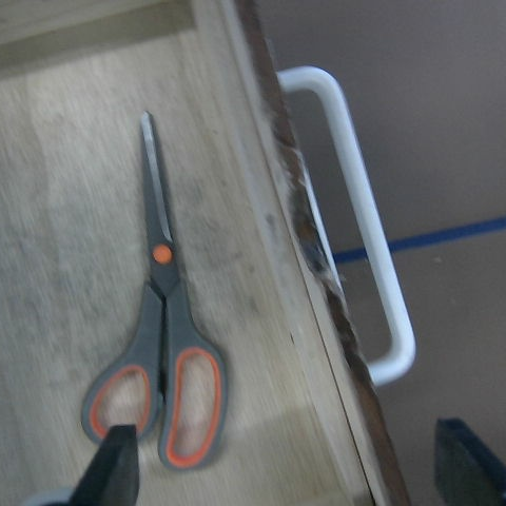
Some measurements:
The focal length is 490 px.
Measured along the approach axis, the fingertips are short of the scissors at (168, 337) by 11 centimeters.
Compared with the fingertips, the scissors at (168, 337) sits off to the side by 6 centimeters to the left.
